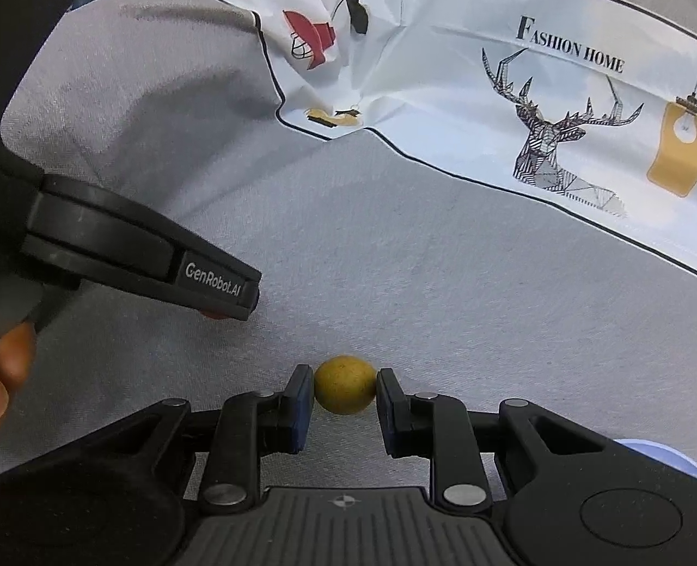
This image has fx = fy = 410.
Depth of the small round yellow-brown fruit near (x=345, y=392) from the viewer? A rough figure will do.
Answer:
14 cm
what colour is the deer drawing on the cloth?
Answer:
black on white
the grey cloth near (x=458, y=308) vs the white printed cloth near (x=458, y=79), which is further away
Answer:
The white printed cloth
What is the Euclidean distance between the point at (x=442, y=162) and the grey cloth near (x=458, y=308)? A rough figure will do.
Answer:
17 cm
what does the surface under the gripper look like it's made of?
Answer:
It looks like woven fabric.
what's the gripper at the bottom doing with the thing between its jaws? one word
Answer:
grasping
